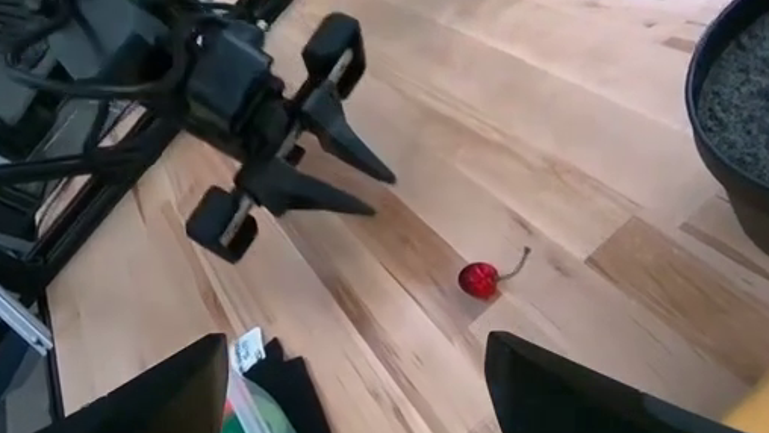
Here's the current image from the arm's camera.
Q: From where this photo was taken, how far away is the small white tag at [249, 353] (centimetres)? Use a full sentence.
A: Judging by eye, the small white tag at [249, 353] is 39.0 centimetres from the camera.
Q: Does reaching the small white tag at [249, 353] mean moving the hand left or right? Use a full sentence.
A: In the photo, the small white tag at [249, 353] is found to the left of the gripper.
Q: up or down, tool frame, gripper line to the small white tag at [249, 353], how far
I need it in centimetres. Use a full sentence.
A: Relative to where the jaws point in the wrist view, the small white tag at [249, 353] is 14.4 centimetres down.
